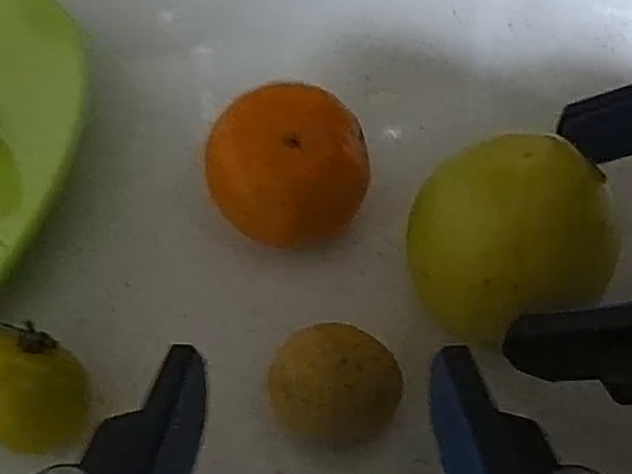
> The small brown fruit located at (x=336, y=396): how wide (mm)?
Maybe 28 millimeters.
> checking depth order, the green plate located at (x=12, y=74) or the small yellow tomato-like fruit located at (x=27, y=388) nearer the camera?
Looks like the small yellow tomato-like fruit.
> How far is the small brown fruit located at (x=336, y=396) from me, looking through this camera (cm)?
12.4 centimeters, roughly.
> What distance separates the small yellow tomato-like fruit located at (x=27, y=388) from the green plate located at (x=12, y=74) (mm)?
Straight line: 124 millimeters.
